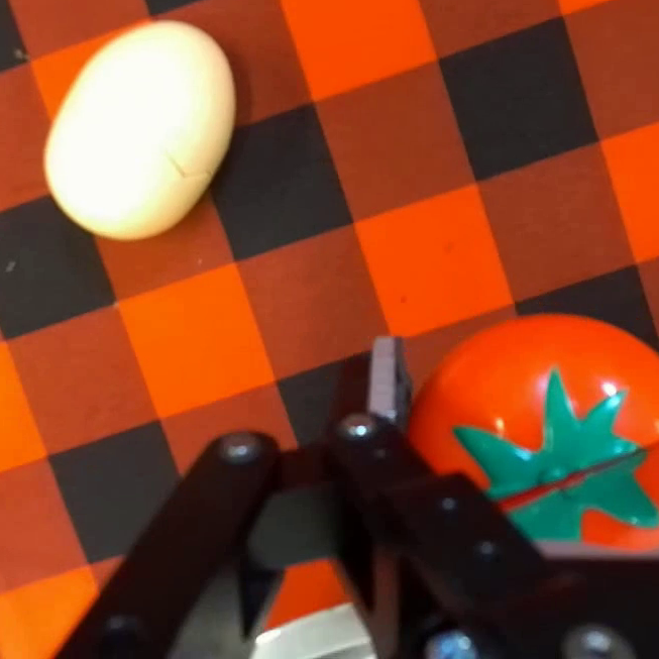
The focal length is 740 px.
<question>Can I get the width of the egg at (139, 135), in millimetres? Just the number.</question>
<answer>45</answer>
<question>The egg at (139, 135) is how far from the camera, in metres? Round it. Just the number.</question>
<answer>0.20</answer>
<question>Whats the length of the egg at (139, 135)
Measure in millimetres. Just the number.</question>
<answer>65</answer>
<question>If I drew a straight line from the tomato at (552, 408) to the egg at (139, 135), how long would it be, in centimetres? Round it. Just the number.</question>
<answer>13</answer>
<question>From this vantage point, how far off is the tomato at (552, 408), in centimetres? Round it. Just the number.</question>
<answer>14</answer>
